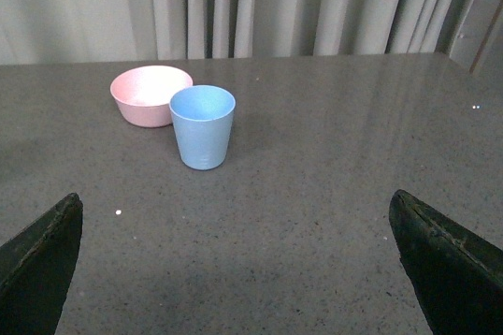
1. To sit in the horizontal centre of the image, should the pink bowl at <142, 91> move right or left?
right
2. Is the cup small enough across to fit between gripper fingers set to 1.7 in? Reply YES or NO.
NO.
